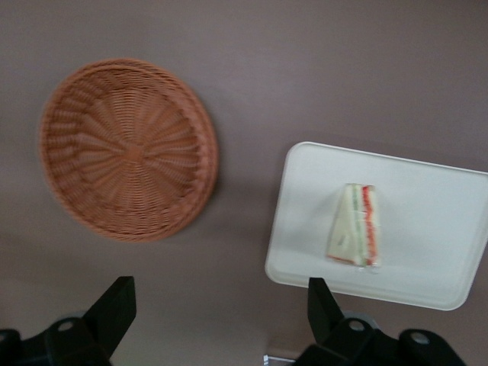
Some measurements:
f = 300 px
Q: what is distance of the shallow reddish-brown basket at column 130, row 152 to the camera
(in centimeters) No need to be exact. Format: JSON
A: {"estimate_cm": 51}
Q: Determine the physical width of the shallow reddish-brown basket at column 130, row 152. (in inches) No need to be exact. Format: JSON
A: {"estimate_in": 11}
